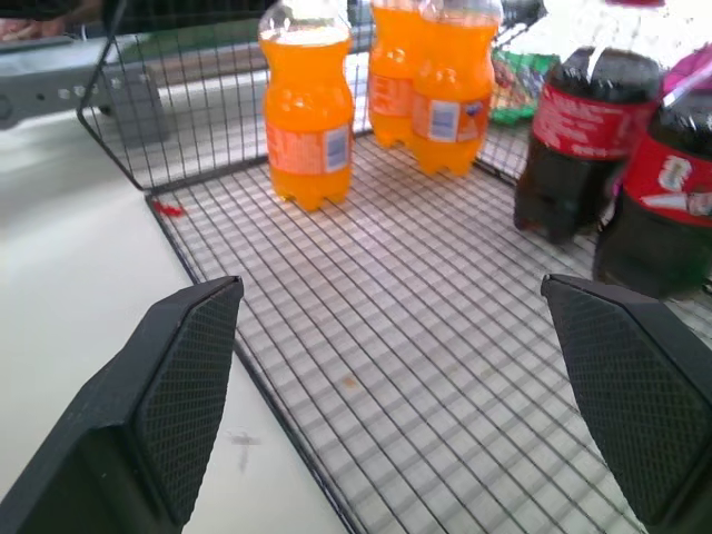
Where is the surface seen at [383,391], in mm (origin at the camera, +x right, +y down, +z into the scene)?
(17, 64, 222)

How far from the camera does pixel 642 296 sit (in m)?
0.080

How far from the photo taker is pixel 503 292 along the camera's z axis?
0.279 m

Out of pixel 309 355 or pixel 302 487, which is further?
pixel 309 355

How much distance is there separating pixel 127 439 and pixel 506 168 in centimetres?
39.5

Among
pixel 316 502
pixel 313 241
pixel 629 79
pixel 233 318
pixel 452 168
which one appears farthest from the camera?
pixel 452 168

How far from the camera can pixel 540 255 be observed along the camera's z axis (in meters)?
0.305

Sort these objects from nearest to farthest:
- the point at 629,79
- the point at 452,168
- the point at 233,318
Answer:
the point at 233,318 < the point at 629,79 < the point at 452,168

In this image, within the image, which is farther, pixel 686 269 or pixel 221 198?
pixel 221 198

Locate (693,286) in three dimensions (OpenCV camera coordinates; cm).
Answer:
(19.7, 1.2, 24.7)

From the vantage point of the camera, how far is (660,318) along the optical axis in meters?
0.073

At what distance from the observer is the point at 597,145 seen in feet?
0.814

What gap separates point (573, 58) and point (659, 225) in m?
0.103

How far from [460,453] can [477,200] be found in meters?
0.221

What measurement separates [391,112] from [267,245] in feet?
0.561

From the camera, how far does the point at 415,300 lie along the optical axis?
10.73 inches

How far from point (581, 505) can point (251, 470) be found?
0.141 meters

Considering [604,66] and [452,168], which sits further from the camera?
[452,168]

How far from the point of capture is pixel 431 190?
37.1 cm

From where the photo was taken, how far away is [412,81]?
363mm

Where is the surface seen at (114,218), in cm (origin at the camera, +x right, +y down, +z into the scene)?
(-18.2, -3.6, 33.2)

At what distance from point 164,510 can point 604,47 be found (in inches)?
11.14

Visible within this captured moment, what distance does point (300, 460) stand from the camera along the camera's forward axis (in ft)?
0.633
